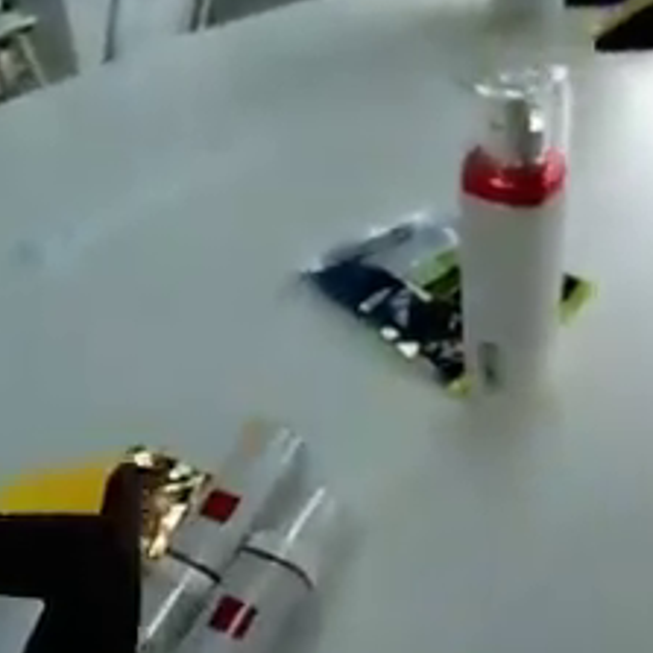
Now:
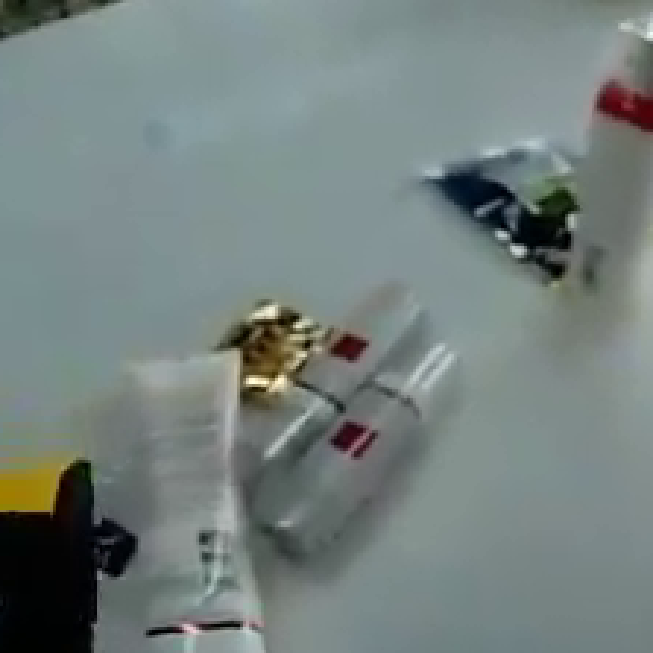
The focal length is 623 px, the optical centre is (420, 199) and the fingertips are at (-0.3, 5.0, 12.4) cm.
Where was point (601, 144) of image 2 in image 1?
[477, 228]
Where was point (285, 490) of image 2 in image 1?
out of view
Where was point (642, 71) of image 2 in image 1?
[512, 134]
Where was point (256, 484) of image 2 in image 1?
out of view
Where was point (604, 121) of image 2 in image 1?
[475, 203]
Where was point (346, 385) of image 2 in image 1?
[220, 551]
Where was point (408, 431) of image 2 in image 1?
[293, 598]
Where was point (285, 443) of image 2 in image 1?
[161, 624]
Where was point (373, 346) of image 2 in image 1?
[245, 502]
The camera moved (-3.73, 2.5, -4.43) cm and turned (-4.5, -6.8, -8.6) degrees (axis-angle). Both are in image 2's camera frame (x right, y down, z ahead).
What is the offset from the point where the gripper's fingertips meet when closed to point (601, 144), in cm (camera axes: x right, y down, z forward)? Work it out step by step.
Same point in image 1: (477, 228)
Lens distortion: too large to triangulate
Depth by eye ≈ 29.8 cm
Right of the camera ≈ 9.0 cm
Down from the camera ≈ -2.7 cm
From the fingertips = (right, down, depth) − fingertips = (9.0, -2.7, 29.8) − (-0.3, 5.0, 12.4) = (9.3, -7.7, 17.4) cm
Between the fingers? no
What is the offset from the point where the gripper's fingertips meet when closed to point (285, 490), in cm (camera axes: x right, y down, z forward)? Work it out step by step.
Same point in image 1: out of view, so can't triangulate
Depth by eye ≈ 22.3 cm
Right of the camera ≈ -5.3 cm
Down from the camera ≈ 11.5 cm
From the fingertips = (right, down, depth) − fingertips = (-5.3, 11.5, 22.3) − (-0.3, 5.0, 12.4) = (-5.0, 6.5, 9.9) cm
Between the fingers? no
